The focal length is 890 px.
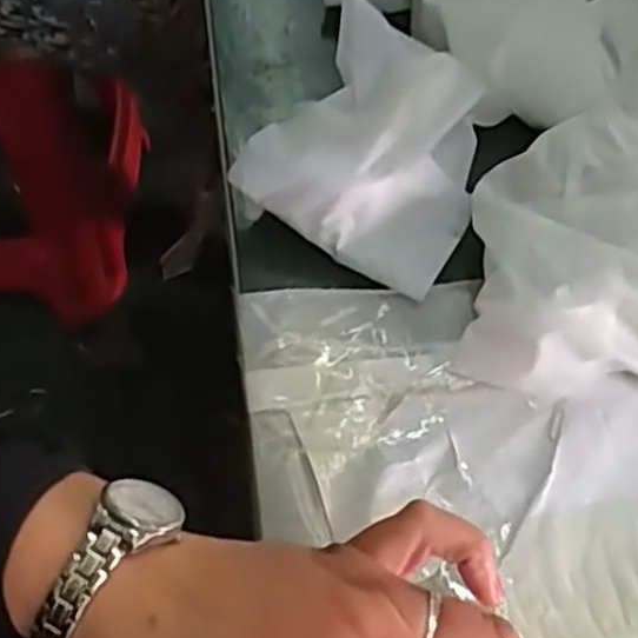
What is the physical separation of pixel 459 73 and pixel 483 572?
25.5 cm

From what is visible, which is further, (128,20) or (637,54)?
(128,20)

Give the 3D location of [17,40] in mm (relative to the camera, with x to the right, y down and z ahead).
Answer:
(-267, -246, 793)

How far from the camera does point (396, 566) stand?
0.975ft

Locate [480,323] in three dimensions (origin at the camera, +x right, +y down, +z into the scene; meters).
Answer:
(0.069, 0.002, 0.388)

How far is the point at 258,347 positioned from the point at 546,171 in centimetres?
15.9

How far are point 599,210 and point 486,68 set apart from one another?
0.091m

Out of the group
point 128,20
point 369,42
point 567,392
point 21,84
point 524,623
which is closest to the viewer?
point 524,623

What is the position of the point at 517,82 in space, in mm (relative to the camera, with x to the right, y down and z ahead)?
(96, -114, 443)

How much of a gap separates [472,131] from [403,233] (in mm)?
76

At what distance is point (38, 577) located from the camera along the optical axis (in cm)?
27.0

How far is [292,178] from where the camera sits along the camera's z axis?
1.297 ft

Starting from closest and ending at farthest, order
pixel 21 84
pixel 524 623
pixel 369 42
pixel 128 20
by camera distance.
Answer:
pixel 524 623 < pixel 369 42 < pixel 128 20 < pixel 21 84

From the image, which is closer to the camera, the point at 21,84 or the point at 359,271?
the point at 359,271

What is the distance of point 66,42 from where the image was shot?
0.800 metres

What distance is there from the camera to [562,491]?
0.368 metres

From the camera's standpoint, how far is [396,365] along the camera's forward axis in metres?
0.393

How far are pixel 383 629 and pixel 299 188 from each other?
0.660ft

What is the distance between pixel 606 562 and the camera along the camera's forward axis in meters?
0.358

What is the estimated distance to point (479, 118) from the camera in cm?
45.4

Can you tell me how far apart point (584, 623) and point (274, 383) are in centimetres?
15.6

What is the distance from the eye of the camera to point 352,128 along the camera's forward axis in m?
0.404

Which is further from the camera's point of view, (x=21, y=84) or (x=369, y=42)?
(x=21, y=84)
